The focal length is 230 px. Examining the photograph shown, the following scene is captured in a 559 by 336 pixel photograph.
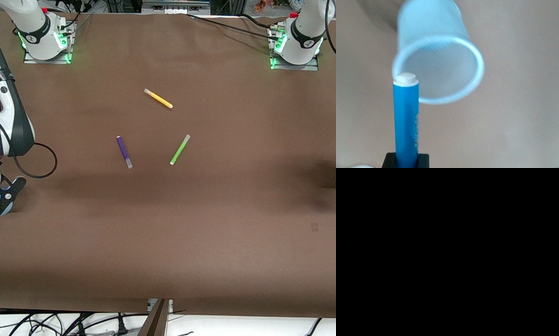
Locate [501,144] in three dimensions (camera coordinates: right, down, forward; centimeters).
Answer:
(12.9, 14.4, 55.5)

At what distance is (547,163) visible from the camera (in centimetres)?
68.0

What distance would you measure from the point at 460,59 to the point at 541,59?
0.171 meters

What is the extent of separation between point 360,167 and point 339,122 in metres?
0.180

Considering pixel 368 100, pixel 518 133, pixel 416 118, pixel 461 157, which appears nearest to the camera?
pixel 416 118

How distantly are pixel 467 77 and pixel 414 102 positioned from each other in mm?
122

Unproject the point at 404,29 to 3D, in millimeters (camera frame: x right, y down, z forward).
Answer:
(-43, -55, 224)

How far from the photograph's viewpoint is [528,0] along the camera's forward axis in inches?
11.50

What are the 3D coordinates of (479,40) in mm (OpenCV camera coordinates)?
(44, -61, 323)

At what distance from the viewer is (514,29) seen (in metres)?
0.319

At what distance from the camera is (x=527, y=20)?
31.3 cm

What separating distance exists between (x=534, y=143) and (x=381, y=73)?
1.384 feet

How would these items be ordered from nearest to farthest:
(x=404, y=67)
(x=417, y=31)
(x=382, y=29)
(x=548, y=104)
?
(x=417, y=31)
(x=404, y=67)
(x=382, y=29)
(x=548, y=104)

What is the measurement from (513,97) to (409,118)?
1.092 feet

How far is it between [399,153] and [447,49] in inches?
7.31

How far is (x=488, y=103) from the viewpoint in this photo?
431 millimetres

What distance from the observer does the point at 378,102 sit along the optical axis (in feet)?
1.250

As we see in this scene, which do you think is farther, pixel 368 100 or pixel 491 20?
pixel 368 100

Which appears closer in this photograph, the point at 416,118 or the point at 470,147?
the point at 416,118

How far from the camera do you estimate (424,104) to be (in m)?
0.405

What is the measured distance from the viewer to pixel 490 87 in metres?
0.399

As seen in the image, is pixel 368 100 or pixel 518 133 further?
pixel 518 133

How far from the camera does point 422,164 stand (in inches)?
5.46
